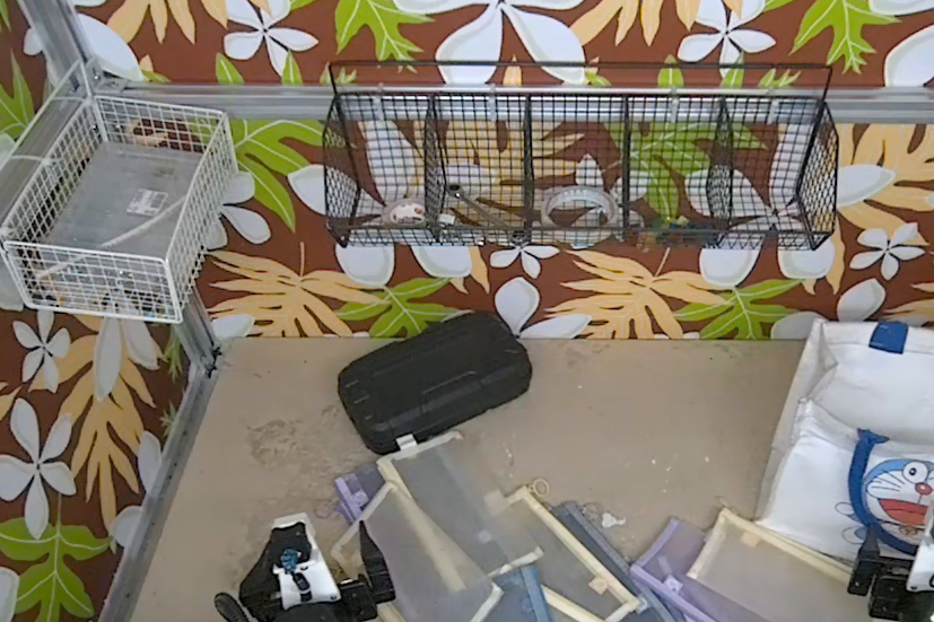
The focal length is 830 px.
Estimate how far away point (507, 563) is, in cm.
95.9
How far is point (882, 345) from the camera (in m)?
0.945
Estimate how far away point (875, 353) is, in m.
0.951
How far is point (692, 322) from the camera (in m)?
1.258
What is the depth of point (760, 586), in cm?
92.6
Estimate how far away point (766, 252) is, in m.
1.138
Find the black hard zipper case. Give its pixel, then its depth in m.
(477, 367), 1.128 m
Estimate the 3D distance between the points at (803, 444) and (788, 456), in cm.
3.1
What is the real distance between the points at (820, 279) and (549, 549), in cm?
55.9
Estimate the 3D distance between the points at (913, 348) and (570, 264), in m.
0.465
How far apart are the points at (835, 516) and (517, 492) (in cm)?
38.4
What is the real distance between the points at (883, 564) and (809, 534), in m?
0.187
